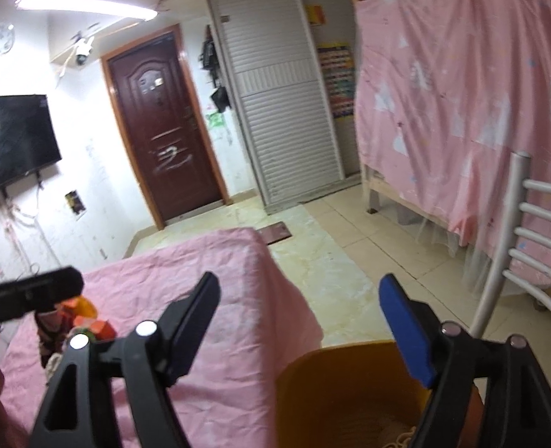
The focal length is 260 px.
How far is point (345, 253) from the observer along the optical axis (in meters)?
1.499

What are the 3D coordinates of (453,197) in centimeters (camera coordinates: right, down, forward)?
(79.9, -11.4, 95.6)

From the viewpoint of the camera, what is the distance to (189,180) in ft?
8.664

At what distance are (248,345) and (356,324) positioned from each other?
957 millimetres

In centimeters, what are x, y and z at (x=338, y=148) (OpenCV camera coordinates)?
(54.7, -66.5, 214.1)

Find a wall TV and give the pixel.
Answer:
[7, 139]

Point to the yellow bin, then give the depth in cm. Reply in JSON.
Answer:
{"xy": [349, 414], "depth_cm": 35.9}

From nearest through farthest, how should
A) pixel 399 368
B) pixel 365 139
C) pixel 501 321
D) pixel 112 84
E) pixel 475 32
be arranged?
pixel 399 368 < pixel 475 32 < pixel 501 321 < pixel 365 139 < pixel 112 84

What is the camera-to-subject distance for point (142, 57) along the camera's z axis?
200.4 centimetres

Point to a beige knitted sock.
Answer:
(395,435)

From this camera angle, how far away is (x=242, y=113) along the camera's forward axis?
73.04 inches

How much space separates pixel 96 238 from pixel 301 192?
1863 mm

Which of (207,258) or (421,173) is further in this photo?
(421,173)

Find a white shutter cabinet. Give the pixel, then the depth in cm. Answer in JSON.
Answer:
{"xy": [278, 110], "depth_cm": 190.9}

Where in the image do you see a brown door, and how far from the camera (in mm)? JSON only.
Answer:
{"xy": [161, 127], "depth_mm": 2373}

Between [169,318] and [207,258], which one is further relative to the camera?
[207,258]

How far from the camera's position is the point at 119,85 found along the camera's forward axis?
80.61 inches

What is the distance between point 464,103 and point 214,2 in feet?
6.235

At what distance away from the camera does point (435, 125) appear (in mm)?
982

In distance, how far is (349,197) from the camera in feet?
6.969

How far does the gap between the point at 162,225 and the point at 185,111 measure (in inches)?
48.98

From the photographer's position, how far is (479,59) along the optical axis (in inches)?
23.46

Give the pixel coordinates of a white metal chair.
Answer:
(545, 285)
